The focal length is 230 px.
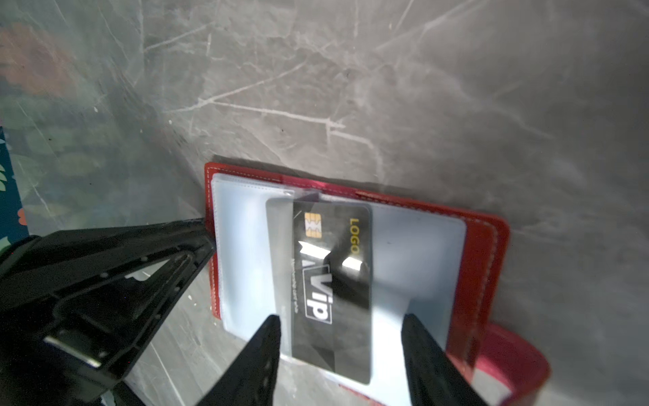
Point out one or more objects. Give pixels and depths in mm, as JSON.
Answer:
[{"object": "table", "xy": [351, 88], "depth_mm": 98}, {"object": "black card", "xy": [334, 281], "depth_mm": 109}]

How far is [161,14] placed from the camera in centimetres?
14.0

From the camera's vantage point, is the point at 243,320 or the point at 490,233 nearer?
the point at 490,233

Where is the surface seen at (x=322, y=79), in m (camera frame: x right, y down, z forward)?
(-0.005, -0.050, 0.103)

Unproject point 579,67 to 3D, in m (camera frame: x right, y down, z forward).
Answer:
(0.073, -0.037, 0.068)

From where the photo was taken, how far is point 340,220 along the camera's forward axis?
0.337 ft

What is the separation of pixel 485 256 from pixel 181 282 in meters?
0.16

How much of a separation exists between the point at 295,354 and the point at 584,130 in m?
0.15

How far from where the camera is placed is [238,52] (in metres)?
0.12

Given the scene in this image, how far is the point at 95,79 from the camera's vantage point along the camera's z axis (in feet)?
0.62

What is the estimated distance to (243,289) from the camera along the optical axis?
0.15 m

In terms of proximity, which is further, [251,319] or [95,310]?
[251,319]

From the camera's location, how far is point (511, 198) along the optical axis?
81 millimetres

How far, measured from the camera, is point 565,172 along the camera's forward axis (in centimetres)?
7.4

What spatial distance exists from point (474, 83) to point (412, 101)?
0.068ft

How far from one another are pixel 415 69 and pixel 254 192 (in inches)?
3.79

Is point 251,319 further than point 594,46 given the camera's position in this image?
Yes

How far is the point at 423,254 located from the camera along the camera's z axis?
9.4cm
